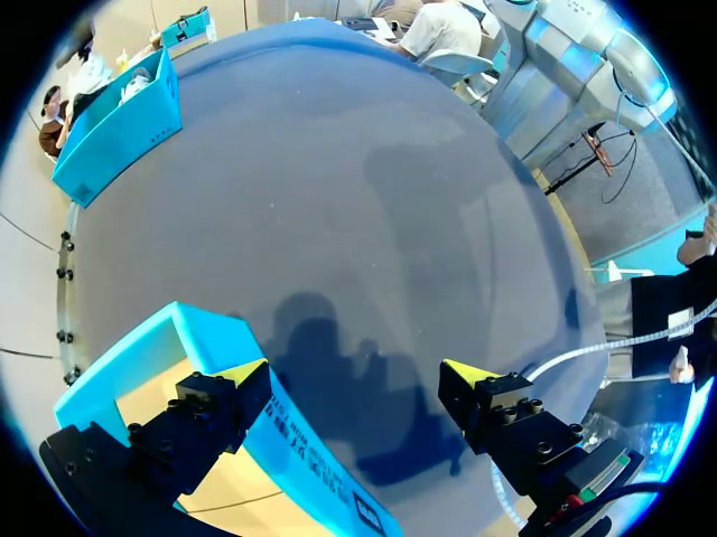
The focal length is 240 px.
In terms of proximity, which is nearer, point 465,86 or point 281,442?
point 281,442

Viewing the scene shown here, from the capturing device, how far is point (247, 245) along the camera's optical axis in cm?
27.6

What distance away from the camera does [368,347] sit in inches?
10.53

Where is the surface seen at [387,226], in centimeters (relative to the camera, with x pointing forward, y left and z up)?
(31.1, -4.1, 6.3)

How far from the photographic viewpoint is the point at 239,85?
360 mm

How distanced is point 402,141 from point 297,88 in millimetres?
256

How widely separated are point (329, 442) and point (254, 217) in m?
0.30

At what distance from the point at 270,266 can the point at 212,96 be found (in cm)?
45.2

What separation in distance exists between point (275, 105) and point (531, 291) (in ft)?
1.90

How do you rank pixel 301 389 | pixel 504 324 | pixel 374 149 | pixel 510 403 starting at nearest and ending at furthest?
pixel 510 403, pixel 301 389, pixel 504 324, pixel 374 149

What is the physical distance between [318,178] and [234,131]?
198mm

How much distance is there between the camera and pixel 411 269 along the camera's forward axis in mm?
301

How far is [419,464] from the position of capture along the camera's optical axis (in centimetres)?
23.4

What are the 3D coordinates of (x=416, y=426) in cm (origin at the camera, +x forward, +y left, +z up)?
(24.9, -7.6, -19.4)

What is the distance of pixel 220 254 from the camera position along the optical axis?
0.27 metres

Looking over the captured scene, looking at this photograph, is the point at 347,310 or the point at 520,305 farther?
the point at 520,305

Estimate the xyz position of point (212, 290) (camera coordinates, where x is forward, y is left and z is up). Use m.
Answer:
(0.255, 0.179, -0.020)

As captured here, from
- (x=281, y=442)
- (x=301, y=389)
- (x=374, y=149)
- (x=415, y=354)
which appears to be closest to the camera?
(x=281, y=442)

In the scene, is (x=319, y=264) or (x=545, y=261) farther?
(x=545, y=261)

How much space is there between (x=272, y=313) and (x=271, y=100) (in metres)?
0.41

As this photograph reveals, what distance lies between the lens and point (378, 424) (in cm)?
24.4

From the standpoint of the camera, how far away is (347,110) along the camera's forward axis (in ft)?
1.20

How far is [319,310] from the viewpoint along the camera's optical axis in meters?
0.27
